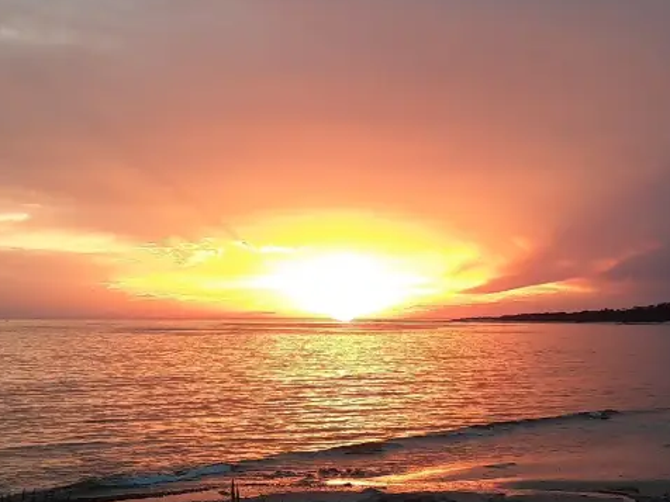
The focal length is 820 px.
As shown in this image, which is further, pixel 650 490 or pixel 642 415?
pixel 642 415

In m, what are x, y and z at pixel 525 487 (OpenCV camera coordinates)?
(3.57, 4.44, 14.93)

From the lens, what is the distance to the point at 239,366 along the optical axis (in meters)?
50.4

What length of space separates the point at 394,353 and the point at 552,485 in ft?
167

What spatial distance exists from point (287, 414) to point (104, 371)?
64.1ft

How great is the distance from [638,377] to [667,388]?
219 inches

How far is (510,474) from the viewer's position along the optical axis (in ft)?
54.2

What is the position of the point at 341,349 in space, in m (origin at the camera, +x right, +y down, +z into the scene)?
(0.63, 9.00, 74.62)

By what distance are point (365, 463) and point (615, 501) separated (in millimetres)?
6784

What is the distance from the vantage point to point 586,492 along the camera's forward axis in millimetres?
14117

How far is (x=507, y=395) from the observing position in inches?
1275

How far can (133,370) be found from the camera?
147 ft

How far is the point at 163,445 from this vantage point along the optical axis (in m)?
20.8

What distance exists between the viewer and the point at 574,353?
203 feet

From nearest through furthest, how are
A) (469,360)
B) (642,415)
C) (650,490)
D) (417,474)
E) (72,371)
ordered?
(650,490) < (417,474) < (642,415) < (72,371) < (469,360)

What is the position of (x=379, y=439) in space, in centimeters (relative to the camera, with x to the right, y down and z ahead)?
(120, 509, 2188)

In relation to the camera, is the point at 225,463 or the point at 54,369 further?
the point at 54,369

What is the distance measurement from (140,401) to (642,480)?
19492 mm

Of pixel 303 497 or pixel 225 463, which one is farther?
pixel 225 463

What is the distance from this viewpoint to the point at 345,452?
20029 mm

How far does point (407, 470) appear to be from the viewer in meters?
17.7

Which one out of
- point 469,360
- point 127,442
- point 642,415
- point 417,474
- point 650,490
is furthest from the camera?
point 469,360

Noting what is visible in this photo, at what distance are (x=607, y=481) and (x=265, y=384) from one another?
24.0 metres
